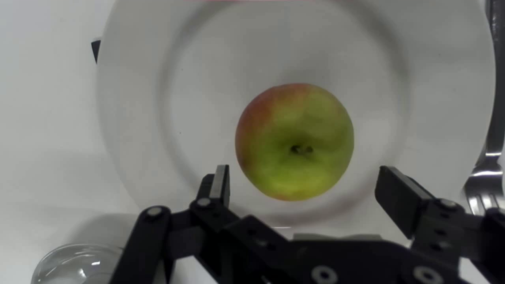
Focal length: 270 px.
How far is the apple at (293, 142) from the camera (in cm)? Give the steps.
Physical size: about 6.4 cm
Edge pixels: (235, 142), (353, 142)
Apparent size = 353 - 235 = 118 px
Depth = focal length * physical size / apparent size = 270 * 6.4 / 118 = 14.6 cm
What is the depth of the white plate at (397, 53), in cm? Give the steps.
Physical size: about 26.4 cm
Edge pixels: (101, 120), (488, 120)
Apparent size = 488 - 101 = 387 px
Depth = focal length * physical size / apparent size = 270 * 26.4 / 387 = 18.4 cm
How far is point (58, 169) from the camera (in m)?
0.243
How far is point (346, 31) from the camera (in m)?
0.182
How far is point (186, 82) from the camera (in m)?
0.203
